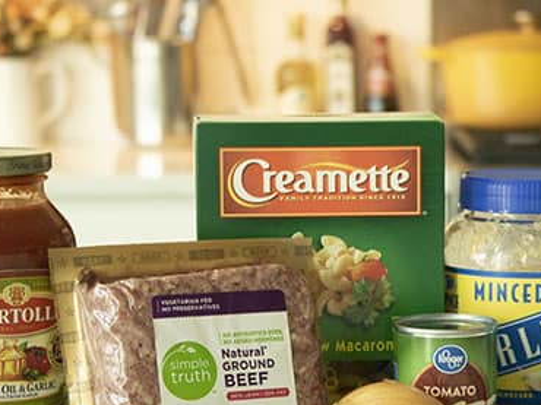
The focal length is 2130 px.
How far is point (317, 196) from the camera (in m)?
1.149
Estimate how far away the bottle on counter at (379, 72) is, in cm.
327.3
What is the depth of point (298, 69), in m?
3.385
